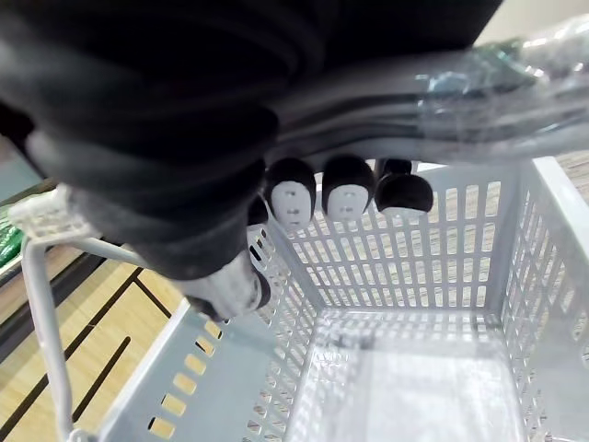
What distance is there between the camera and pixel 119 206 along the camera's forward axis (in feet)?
0.199

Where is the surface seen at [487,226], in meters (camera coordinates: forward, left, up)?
(0.238, -0.171, 0.004)

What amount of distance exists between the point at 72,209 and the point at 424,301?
349mm

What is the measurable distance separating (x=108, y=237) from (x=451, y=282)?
12.62 inches

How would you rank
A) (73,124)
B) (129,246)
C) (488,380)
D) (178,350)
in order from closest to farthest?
(73,124) < (129,246) < (178,350) < (488,380)

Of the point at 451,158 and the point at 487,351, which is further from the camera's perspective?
the point at 487,351

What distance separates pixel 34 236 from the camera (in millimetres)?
114

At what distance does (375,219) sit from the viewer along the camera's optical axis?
27.1 cm

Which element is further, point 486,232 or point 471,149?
point 486,232

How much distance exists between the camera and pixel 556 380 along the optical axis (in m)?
0.166

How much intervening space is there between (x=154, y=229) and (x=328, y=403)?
326 millimetres

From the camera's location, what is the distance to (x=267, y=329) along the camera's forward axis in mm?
297

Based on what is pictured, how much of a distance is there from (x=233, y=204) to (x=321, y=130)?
35 mm

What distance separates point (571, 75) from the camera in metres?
0.056

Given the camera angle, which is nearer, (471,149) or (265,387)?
(471,149)

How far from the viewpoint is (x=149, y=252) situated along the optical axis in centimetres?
6.9

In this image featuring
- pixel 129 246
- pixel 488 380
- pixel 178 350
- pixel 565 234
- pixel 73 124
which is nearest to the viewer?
pixel 73 124

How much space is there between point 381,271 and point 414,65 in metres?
0.281

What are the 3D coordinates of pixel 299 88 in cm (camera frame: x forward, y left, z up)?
(6.9, -0.3, 3.5)

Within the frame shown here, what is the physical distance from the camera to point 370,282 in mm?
340

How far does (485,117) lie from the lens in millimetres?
66

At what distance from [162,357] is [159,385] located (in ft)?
0.057

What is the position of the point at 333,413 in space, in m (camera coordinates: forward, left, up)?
(0.306, -0.051, -0.202)
